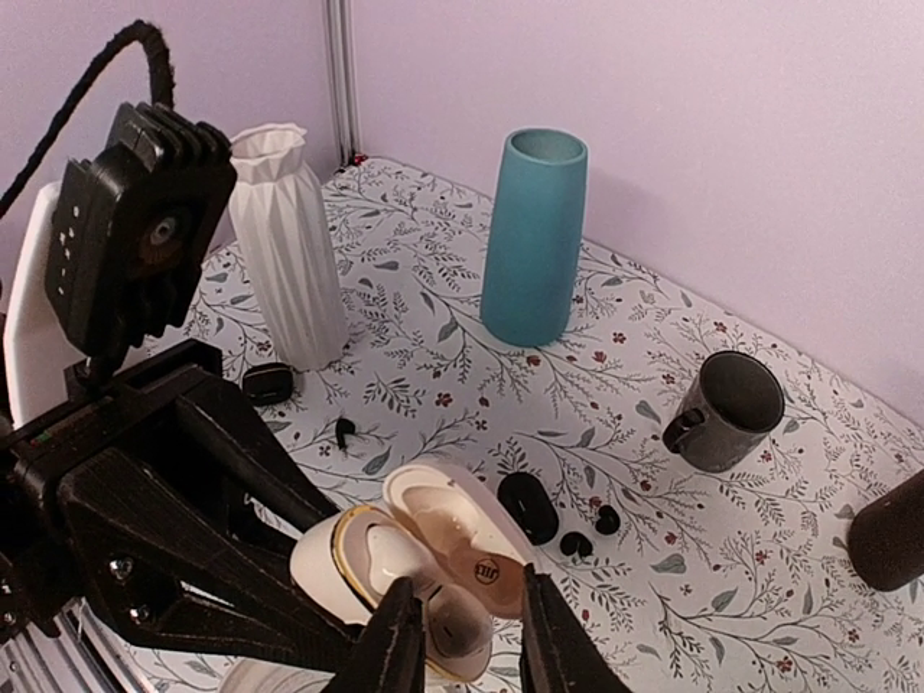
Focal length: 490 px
Operator: the depth at the flowered cloth? Reply in plain English.
Robot: I'd estimate 35.1 cm.
Operator: What is the direct line distance between the teal vase at (532, 238) and the black oval case at (527, 506)? Reply in plain English.
Robot: Straight line: 22.6 cm.
Operator: Tell me if the teal vase would slide into a 5 cm opening without touching the sides. (yes/no)
Robot: No.
